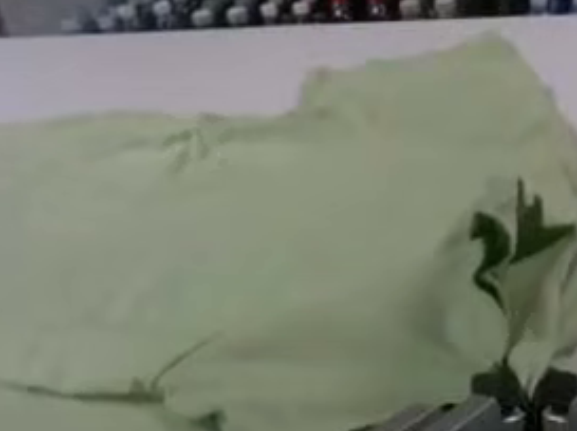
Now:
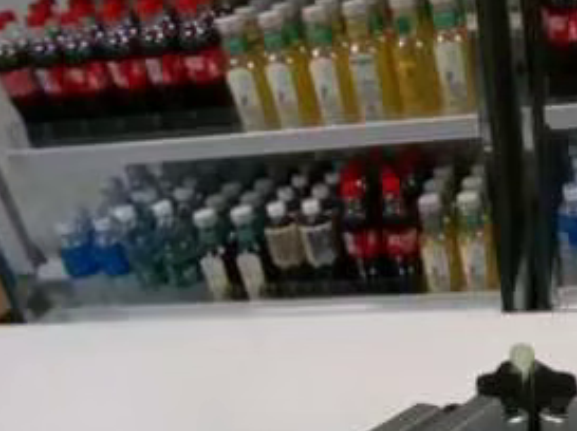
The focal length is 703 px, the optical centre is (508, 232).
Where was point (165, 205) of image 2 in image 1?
[164, 5]
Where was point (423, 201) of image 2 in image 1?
[404, 4]
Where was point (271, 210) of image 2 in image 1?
[264, 10]
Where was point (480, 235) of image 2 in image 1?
hidden
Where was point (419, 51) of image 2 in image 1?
out of view
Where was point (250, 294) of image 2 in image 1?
hidden
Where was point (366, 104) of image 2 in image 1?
out of view
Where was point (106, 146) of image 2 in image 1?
out of view
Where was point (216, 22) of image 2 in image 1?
out of view
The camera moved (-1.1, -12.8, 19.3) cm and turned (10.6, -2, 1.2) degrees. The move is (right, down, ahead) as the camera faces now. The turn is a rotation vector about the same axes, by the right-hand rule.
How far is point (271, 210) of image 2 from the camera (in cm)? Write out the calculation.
In image 1: (264, 10)
Lens distortion: small
Without the rotation = (264, 10) rotated by (-10.6, 2, -1.2) degrees = (297, 153)
Shift in y = 153 - 210 = -57 px
Pixels from centre = 153 - 232 = -79 px
Depth = (focal length * move down - pixels from centre * move ahead) / shift = (703 * (-12.8) - (-79) * 19.3) / (-57) = (-8998.4 - (-1524.7)) / (-57) = -7473.7 / (-57) = 131.1 cm
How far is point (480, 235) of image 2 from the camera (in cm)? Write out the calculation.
In image 1: hidden, so can't triangulate
Depth by eye ~ 125.9 cm
